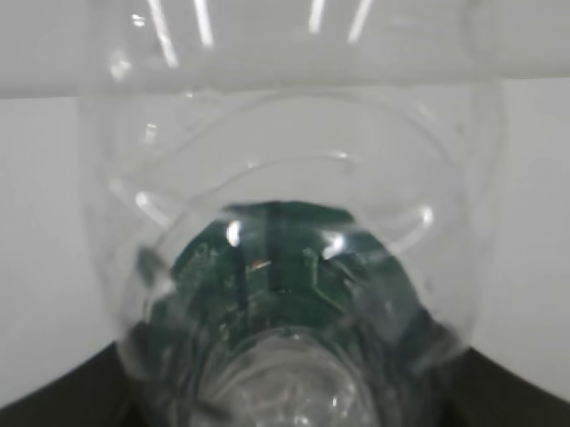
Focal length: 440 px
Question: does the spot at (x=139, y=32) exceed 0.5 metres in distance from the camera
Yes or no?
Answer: No

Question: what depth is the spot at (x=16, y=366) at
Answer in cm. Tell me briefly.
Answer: In this image, the depth of the spot at (x=16, y=366) is roughly 16.8 centimetres.

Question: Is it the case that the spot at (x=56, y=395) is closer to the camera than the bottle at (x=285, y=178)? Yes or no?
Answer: Yes

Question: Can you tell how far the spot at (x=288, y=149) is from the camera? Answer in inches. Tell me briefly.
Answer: The depth of the spot at (x=288, y=149) is 11.6 inches.

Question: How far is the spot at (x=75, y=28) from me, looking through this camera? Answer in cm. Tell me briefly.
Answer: The camera is separated from the spot at (x=75, y=28) by 34.6 centimetres.

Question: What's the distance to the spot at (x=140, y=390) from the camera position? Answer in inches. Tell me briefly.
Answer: From the viewpoint of this photo, the spot at (x=140, y=390) is 2.6 inches away.

